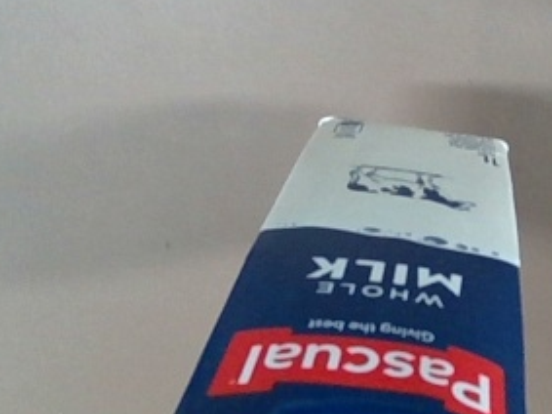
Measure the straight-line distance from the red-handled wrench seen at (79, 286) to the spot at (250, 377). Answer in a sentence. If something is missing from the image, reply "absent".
absent

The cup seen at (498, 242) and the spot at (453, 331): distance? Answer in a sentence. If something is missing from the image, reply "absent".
absent

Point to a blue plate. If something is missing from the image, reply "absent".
absent

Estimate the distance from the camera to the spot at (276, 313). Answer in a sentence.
The estimated depth of the spot at (276, 313) from the camera is 162 millimetres.

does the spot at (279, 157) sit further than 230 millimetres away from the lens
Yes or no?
yes

